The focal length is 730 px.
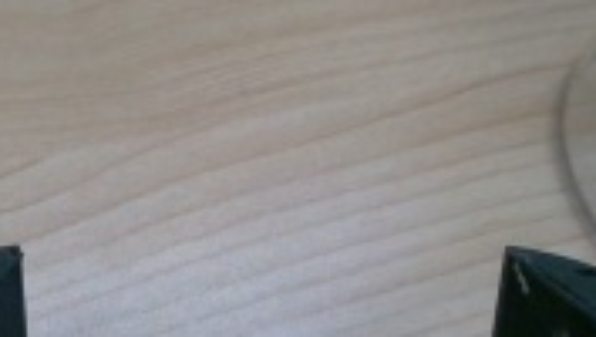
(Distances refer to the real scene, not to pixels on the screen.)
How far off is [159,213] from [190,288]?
2.0cm

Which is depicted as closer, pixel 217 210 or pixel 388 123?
pixel 217 210

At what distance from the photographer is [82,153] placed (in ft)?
0.542

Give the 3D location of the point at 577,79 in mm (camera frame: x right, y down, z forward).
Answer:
(77, -24, 222)

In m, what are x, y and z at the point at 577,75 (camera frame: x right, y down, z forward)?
(0.077, -0.025, 0.223)

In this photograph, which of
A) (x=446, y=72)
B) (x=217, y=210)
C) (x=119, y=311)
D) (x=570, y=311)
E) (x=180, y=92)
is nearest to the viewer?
(x=570, y=311)

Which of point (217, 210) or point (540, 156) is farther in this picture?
point (540, 156)

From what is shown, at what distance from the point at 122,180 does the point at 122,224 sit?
0.012 m

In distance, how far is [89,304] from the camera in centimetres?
14.1

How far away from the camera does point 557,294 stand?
9.0 centimetres

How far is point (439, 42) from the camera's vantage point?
22.0 centimetres

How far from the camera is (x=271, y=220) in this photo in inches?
6.52

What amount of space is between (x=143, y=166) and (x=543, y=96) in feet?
0.373

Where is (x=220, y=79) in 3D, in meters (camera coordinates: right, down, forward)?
(-0.020, -0.023, 0.191)

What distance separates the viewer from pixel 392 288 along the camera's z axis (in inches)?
6.33

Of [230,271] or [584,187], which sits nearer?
[230,271]

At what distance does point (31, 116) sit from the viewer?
6.66 inches

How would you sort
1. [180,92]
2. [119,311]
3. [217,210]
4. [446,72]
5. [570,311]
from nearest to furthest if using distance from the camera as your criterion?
[570,311], [119,311], [217,210], [180,92], [446,72]

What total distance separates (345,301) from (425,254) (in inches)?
0.94

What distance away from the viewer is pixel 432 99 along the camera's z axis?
0.204m

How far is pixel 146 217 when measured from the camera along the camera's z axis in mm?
158

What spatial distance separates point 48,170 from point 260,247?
2.01 inches

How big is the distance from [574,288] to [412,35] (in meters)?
0.139
